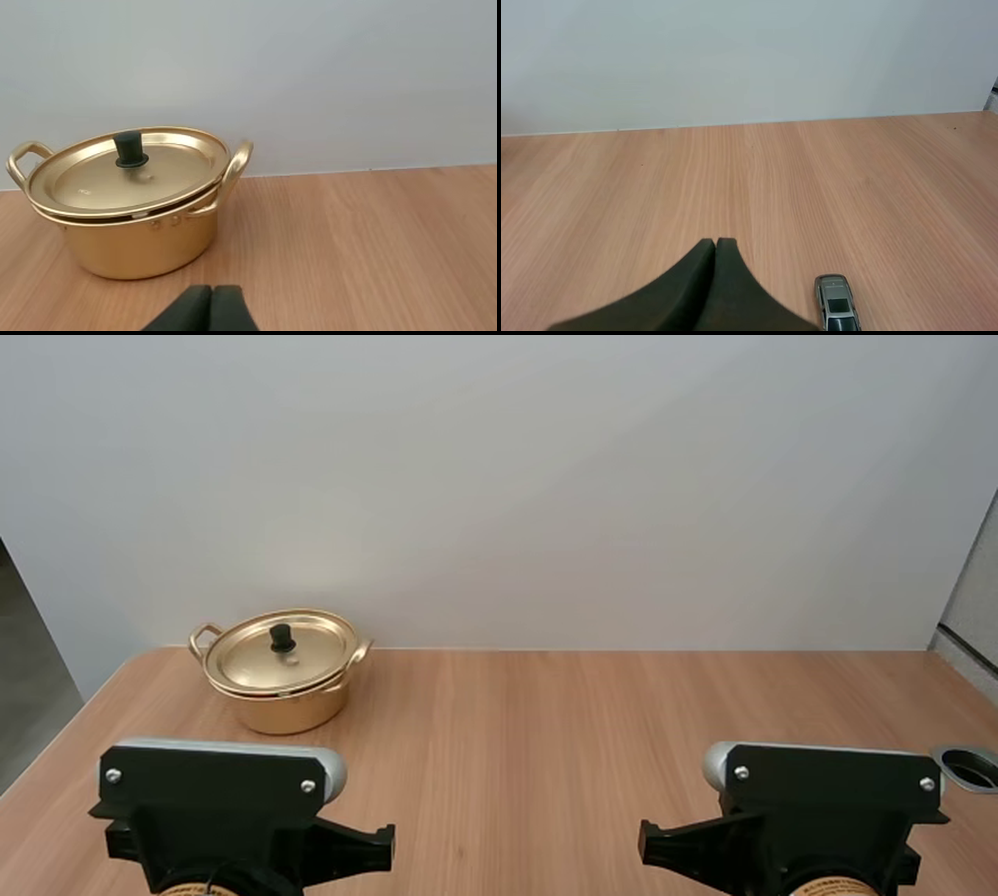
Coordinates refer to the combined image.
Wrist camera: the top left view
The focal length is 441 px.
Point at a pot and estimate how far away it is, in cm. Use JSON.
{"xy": [132, 229], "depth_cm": 31.8}
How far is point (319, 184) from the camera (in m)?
0.482
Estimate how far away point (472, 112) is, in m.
0.470
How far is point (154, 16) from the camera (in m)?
0.417
